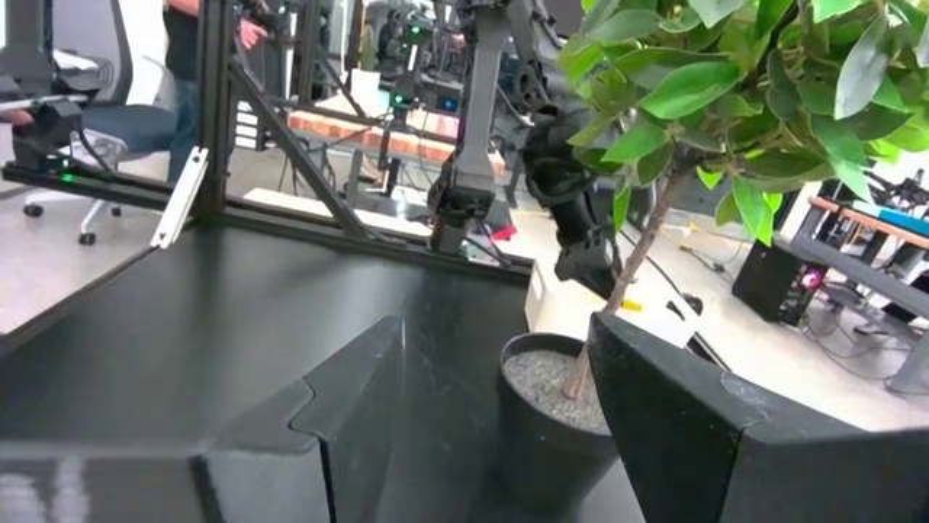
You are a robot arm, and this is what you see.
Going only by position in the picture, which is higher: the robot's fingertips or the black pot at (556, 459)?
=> The robot's fingertips.
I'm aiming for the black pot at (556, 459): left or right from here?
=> Right.
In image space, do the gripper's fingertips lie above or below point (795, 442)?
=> Above.
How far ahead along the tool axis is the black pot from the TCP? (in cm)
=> 15.8 centimetres.
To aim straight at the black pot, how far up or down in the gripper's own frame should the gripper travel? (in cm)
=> Down by 18.5 centimetres.
